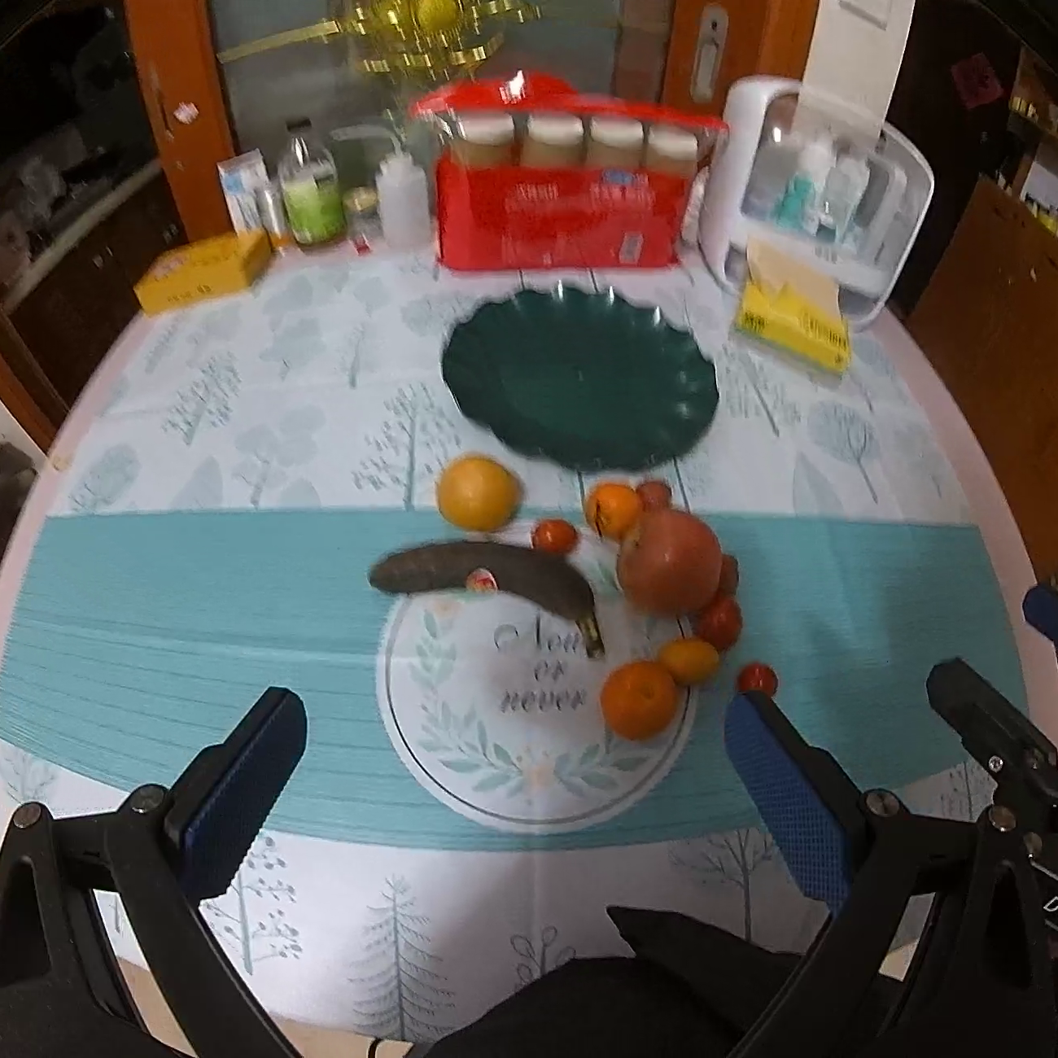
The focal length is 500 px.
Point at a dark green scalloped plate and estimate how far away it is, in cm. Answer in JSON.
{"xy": [582, 382], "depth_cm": 41.9}
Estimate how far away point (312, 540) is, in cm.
34.4
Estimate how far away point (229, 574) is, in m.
0.328
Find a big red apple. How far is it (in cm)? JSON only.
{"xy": [671, 561], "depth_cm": 28.0}
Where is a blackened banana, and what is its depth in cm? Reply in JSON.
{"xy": [488, 578], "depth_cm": 30.6}
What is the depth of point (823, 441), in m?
0.408
